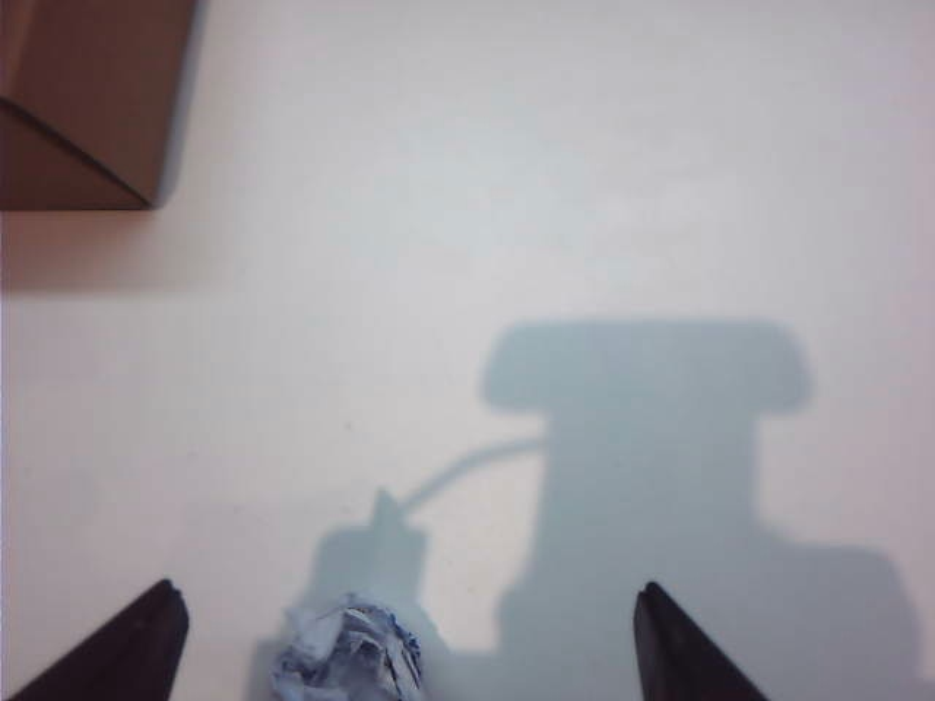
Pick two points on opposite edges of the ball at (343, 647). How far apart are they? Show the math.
Physical size: about 3.3 cm
Opposite edges: (282, 647), (420, 647)
Size in pixels = 420 - 282 = 138 px
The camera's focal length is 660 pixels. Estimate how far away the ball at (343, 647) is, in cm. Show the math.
Distance from the camera = focal length * physical size / size in pixels = 660 * 3.3 / 138 = 15.8 cm
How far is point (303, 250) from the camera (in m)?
0.210
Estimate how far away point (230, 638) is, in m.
0.188
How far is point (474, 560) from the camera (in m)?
0.183
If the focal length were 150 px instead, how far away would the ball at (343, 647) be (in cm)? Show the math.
Distance from the camera = focal length * physical size / size in pixels = 150 * 3.3 / 138 = 3.6 cm
